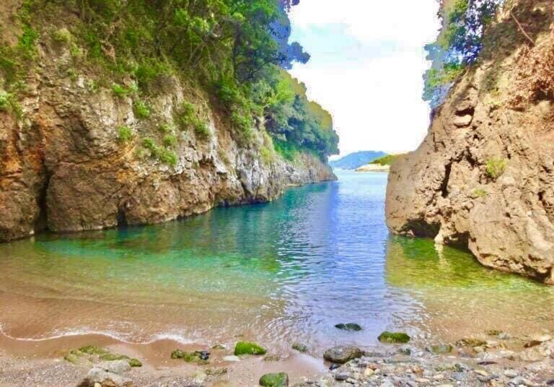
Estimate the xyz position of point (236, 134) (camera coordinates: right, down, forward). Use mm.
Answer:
(-3442, -5055, 33625)

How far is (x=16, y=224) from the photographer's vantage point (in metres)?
16.8

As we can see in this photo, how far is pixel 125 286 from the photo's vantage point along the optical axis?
36.7ft

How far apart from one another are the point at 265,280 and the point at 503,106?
38.6 ft

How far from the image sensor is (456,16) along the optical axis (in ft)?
66.9

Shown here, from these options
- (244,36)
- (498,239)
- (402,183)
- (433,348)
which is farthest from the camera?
(244,36)

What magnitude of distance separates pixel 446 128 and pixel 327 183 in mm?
57761

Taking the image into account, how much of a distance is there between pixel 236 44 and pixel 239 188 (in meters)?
12.5

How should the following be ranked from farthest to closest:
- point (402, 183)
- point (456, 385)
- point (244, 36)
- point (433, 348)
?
point (244, 36)
point (402, 183)
point (433, 348)
point (456, 385)

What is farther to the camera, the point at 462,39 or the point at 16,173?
the point at 462,39

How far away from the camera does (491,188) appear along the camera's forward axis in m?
14.5

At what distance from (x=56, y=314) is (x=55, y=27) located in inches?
592

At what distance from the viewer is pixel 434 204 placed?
1781 centimetres

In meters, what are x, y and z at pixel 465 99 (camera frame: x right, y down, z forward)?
(8.68, -4.30, 18.00)

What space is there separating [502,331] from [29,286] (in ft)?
39.4

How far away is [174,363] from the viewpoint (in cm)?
702

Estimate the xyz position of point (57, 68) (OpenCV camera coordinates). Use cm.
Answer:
(-1005, -573, 1789)

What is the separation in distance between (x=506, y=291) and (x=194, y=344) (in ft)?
27.7

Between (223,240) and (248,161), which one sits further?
(248,161)

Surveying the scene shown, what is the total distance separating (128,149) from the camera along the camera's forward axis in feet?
67.4

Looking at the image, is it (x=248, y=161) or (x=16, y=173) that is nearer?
(x=16, y=173)

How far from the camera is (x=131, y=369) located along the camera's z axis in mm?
6691

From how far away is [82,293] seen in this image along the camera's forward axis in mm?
10445
